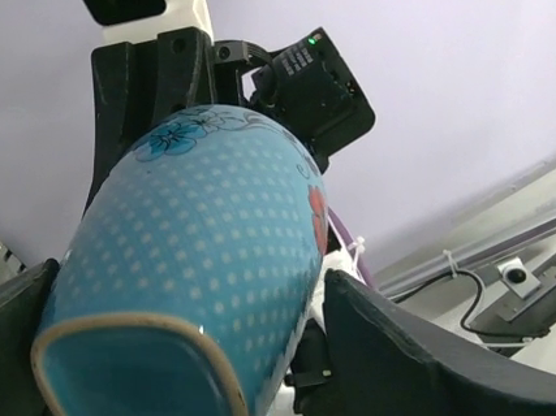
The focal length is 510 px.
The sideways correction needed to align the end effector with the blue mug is 0.2 cm to the left.
